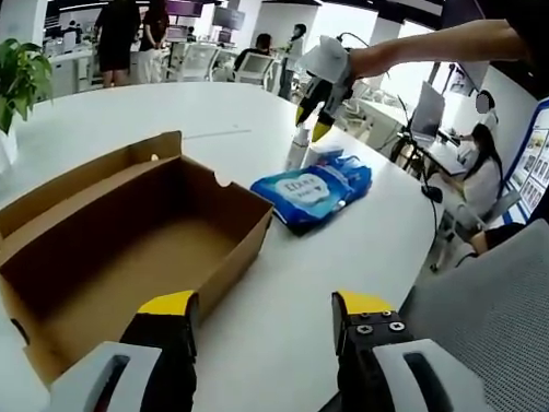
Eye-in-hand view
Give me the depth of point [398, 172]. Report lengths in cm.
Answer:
Somewhere near 72.6 cm.
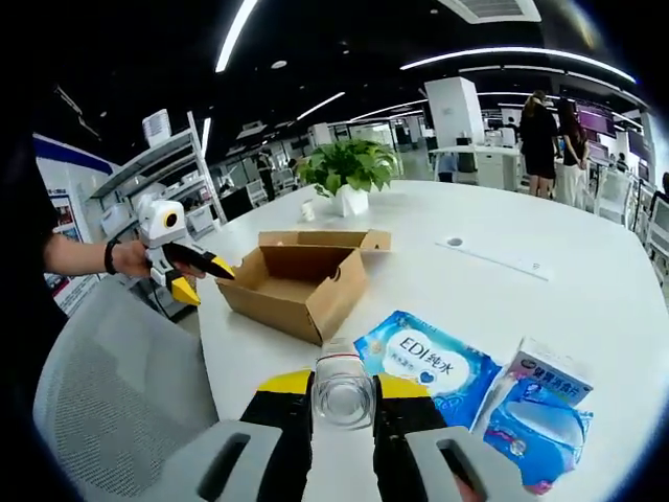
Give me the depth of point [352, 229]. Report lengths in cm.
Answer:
Somewhere near 71.1 cm.
